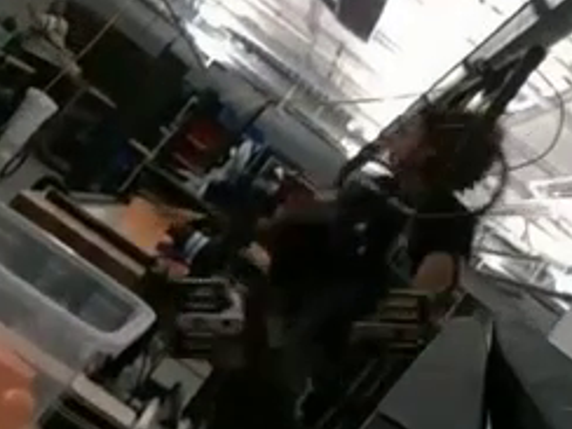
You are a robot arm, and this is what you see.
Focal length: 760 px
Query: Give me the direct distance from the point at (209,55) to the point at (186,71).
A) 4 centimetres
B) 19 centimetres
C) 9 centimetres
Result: B)
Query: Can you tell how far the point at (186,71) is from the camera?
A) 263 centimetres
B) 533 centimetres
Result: B)
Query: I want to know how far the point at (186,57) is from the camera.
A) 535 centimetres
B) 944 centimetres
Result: A)
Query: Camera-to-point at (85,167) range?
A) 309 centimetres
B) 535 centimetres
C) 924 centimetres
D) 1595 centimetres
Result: B)
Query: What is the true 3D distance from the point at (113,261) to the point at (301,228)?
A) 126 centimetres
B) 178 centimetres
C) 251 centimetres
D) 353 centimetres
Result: A)
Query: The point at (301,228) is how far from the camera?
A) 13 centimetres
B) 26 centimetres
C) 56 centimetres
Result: C)
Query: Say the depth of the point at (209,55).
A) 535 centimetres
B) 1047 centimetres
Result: A)
